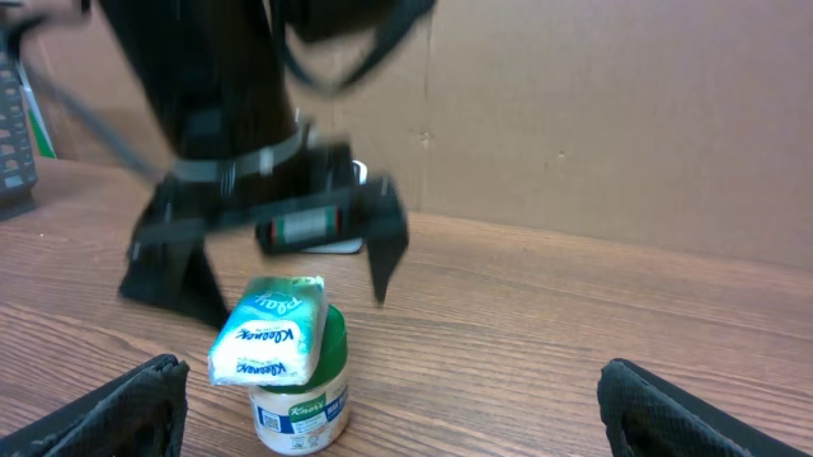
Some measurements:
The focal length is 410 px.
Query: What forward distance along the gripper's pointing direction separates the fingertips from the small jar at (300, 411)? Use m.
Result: ~0.108 metres.
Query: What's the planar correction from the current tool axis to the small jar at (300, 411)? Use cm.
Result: Left 6.3 centimetres; down 13.5 centimetres.
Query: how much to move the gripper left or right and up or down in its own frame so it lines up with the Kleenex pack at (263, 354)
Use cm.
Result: Left 7.2 centimetres; down 7.6 centimetres.
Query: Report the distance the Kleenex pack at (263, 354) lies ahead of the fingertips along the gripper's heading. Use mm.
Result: ~91 millimetres.
